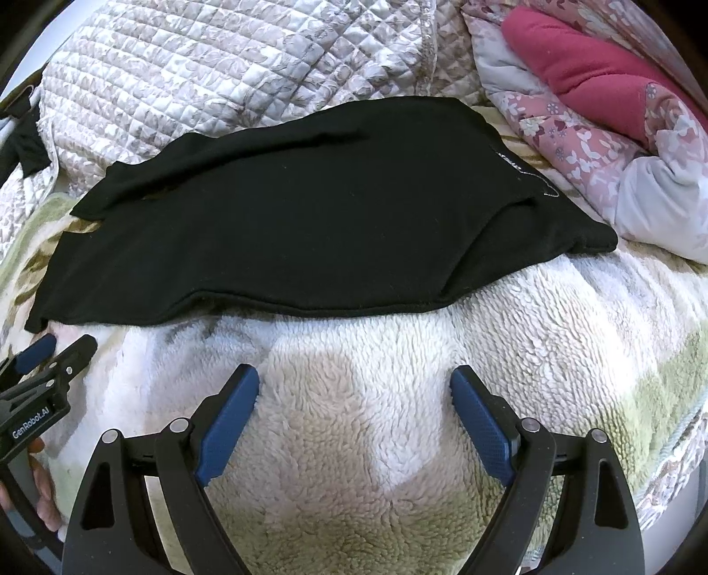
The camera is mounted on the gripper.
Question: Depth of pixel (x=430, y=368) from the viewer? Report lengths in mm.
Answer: I'd estimate 112 millimeters.

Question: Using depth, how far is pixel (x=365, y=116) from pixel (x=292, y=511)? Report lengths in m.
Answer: ~0.311 meters

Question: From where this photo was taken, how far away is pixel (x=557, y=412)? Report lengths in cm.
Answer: Roughly 8.1 centimeters.

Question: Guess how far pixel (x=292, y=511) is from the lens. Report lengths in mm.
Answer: Pixel (x=292, y=511) sits about 75 millimeters away.

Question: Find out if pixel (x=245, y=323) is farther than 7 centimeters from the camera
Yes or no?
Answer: yes

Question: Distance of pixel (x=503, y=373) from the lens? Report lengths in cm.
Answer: I'd estimate 10.3 centimeters.

